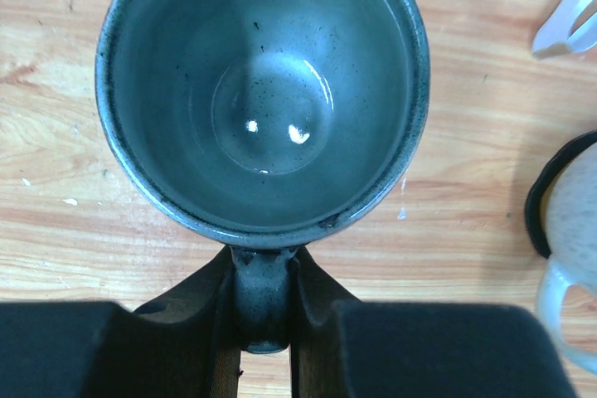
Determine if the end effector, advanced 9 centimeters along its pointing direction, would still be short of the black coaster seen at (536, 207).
No.
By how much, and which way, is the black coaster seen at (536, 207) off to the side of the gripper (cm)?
15.5 centimeters to the right.
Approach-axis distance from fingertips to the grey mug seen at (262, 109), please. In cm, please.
~2.4 centimeters.
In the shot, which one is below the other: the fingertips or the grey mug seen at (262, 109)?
The fingertips.
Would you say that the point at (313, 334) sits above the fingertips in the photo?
No.
